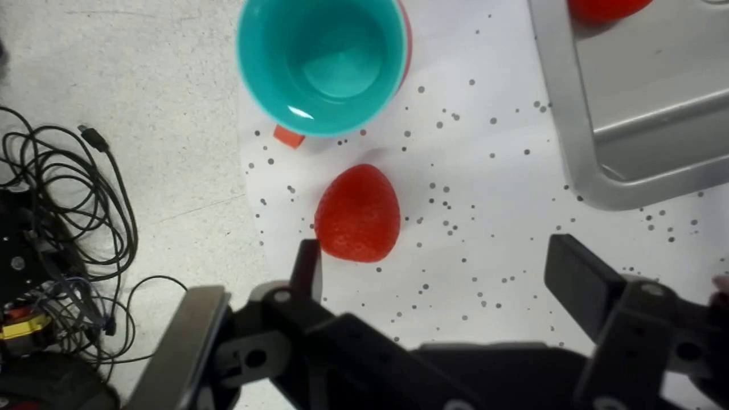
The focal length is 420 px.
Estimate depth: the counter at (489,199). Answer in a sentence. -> It's roughly 21.5 cm from the lens.
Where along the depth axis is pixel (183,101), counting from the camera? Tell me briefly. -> Roughly 76.1 cm.
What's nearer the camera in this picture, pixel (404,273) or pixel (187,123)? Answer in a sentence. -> It looks like pixel (404,273) is nearer.
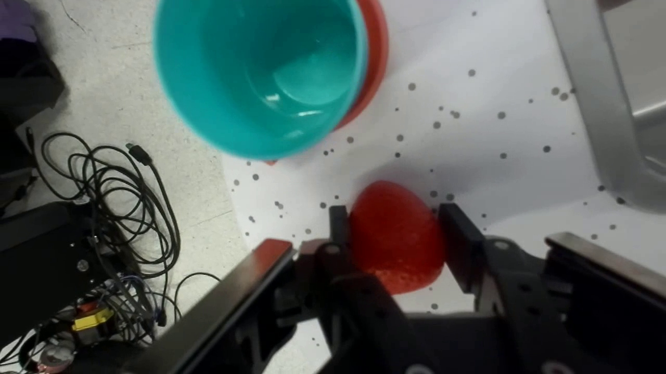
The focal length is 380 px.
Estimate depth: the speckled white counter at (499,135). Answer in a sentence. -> It's roughly 15.9 cm from the lens.
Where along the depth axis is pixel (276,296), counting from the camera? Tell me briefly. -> Roughly 11.3 cm.
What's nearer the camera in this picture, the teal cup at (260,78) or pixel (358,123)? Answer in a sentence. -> It looks like the teal cup at (260,78) is nearer.
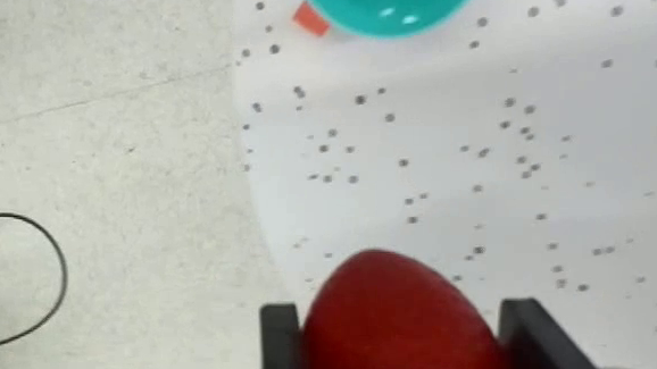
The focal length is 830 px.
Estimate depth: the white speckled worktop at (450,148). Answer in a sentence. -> It's roughly 30.8 cm from the lens.
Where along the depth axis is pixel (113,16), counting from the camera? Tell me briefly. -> Roughly 87.3 cm.
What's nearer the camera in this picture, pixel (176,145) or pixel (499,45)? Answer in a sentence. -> It looks like pixel (499,45) is nearer.
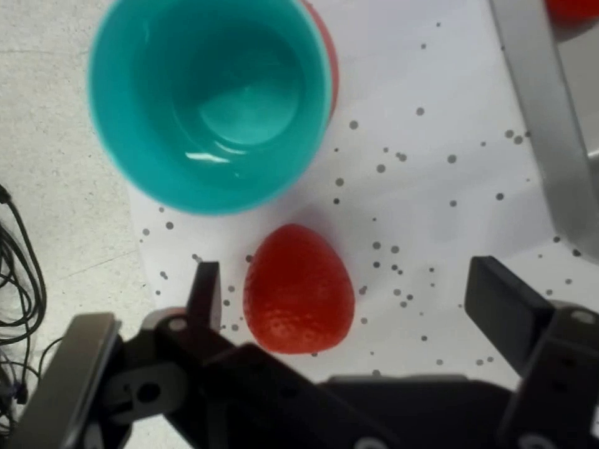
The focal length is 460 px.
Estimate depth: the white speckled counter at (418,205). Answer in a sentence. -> It's roughly 18.0 cm from the lens.
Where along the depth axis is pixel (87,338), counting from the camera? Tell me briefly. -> Roughly 10.0 cm.
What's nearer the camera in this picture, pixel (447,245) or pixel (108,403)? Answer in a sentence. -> It looks like pixel (108,403) is nearer.
